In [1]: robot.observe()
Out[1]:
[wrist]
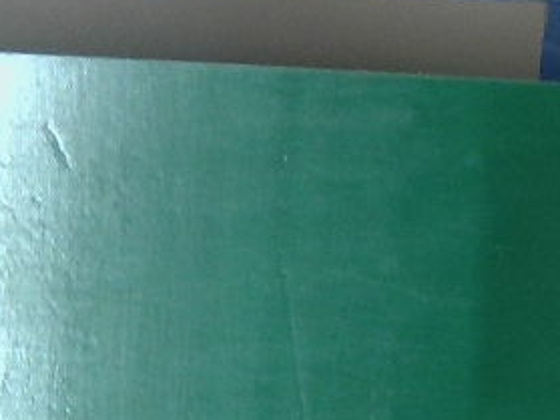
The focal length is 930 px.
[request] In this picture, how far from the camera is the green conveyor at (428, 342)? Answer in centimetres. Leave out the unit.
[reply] 24.1
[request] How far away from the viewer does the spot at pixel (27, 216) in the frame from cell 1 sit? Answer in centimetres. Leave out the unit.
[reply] 25.6
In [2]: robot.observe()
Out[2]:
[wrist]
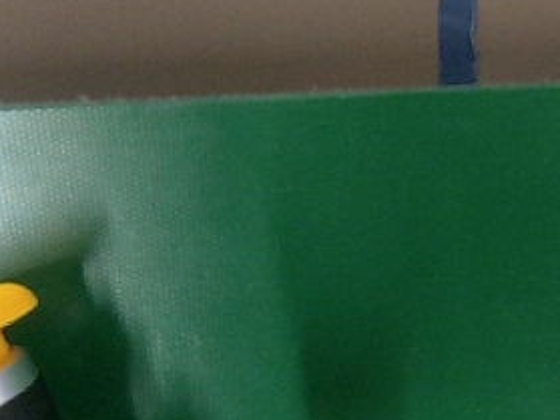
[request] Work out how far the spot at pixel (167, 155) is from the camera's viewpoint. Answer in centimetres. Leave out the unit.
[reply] 18.3
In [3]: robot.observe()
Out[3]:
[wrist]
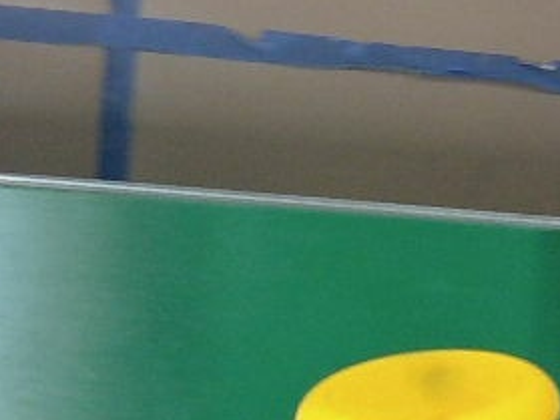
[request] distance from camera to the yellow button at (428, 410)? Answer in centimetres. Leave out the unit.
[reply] 14.2
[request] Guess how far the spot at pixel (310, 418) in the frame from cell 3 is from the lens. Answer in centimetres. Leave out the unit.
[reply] 14.9
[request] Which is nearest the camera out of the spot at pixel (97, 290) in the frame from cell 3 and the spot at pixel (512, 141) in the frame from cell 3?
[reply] spot at pixel (97, 290) in the frame from cell 3
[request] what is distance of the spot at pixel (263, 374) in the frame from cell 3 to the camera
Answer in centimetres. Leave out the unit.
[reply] 23.5
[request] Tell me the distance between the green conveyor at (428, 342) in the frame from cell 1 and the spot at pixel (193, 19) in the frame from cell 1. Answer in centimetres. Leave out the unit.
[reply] 14.1
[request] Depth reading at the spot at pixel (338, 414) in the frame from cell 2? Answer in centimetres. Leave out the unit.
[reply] 18.4
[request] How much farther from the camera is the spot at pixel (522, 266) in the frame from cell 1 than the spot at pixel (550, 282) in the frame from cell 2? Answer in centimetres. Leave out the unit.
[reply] 5.9
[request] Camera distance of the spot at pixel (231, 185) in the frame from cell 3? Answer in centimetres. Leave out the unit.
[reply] 29.9
